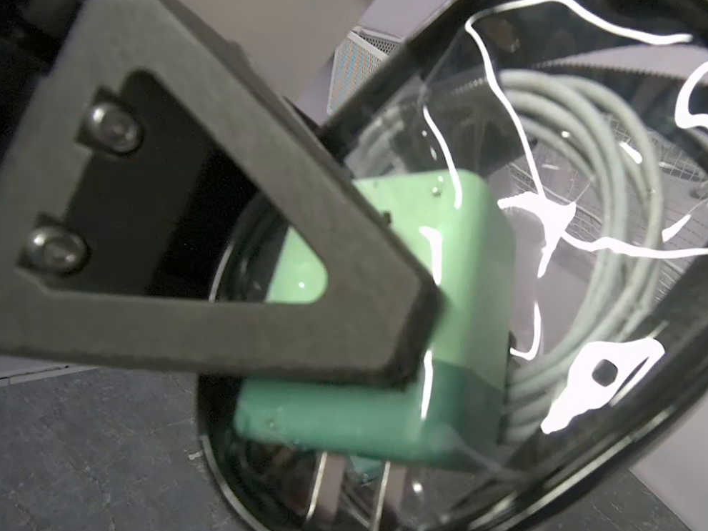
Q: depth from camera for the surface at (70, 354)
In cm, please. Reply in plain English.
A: From where the picture was taken, the surface at (70, 354) is about 8.3 centimetres away.
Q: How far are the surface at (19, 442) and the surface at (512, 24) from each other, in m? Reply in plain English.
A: The surface at (19, 442) and the surface at (512, 24) are 0.615 metres apart.
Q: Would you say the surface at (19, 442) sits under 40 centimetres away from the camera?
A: No
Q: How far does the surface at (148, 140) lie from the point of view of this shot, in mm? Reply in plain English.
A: The surface at (148, 140) has a depth from the camera of 87 millimetres.
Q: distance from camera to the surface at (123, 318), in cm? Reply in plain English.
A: The camera is separated from the surface at (123, 318) by 8.1 centimetres.
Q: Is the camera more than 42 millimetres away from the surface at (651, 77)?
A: Yes
